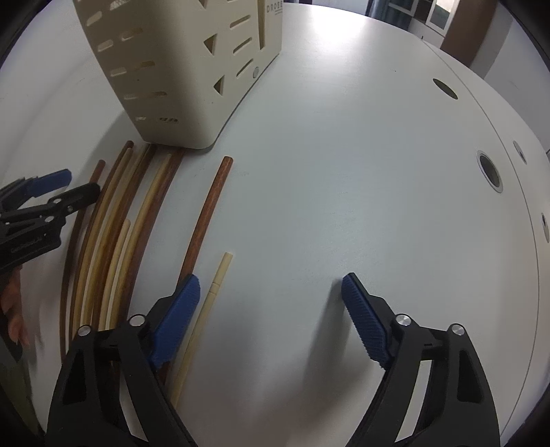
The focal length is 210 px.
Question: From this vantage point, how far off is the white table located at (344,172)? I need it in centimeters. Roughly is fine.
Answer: Approx. 16 centimetres.

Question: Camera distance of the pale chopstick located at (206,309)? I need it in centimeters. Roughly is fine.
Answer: Approx. 12 centimetres.

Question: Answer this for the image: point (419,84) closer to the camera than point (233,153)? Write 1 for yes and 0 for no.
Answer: 0

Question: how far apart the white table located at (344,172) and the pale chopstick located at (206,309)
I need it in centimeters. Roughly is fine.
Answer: Approx. 15 centimetres.

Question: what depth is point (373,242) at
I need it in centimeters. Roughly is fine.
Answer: Approx. 14 centimetres.

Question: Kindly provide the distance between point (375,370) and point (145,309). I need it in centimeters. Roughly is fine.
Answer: Approx. 17 centimetres.

